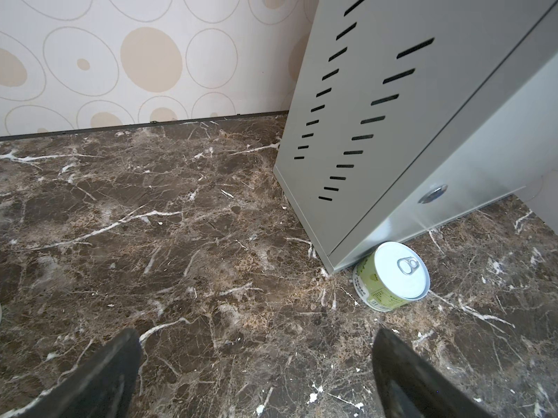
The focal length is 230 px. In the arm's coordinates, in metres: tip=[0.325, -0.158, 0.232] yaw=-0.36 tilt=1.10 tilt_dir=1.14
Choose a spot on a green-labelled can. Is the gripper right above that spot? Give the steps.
Green-labelled can: pixel (390, 277)
Going straight down, the gripper lands at: (228, 376)
Error right in the image ≈ 0.201 m
Error up in the image ≈ 0.096 m
Image right, in the arm's axes = (cos(yaw), sin(yaw)) = (cos(-0.36), sin(-0.36)) = (0.936, -0.352)
Image up, in the arm's axes = (-sin(yaw), cos(yaw)) = (0.352, 0.936)
Move = error right × image right + error up × image up = 0.201 × (0.936, -0.352) + 0.096 × (0.352, 0.936) = (0.222, 0.019) m
Goal = tip + move = (0.325, -0.158) + (0.222, 0.019) = (0.547, -0.139) m
Distance to move = √(0.222² + 0.019²) = 0.223 m
Lined up (within 0.02 m)? 0.223 ≥ 0.02, so no
